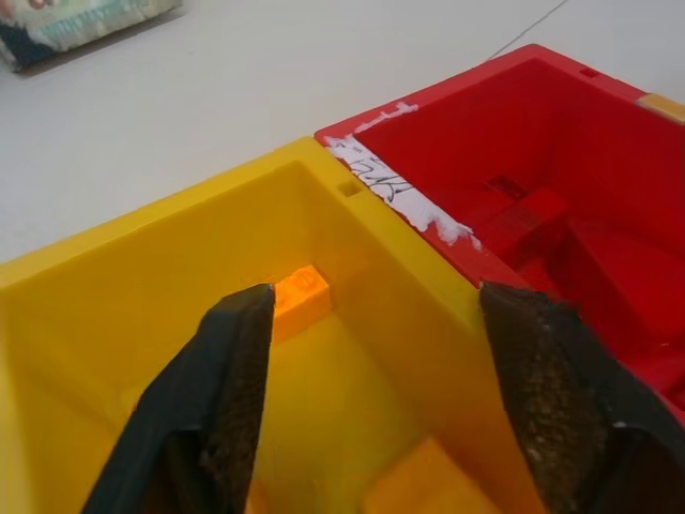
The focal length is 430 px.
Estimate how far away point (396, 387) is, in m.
0.17
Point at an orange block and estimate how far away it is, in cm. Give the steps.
Pixel: (301, 296)
Endpoints: (279, 280), (309, 326)
Span in the image = √((309 − 279)² + (326 − 280)²) = 55 px
Actual span ≈ 2.4 cm
Distance from the camera = focal length × actual span / span in the image = 430 × 2.4 / 55 = 18.8 cm
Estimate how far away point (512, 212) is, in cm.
18.8
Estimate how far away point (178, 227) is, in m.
0.14
